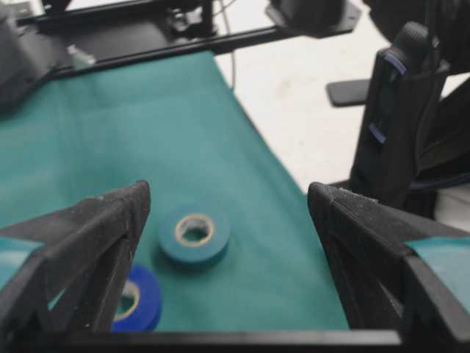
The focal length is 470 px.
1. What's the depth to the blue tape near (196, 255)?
Close to 451 mm.
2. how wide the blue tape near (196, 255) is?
Looks like 70 mm.
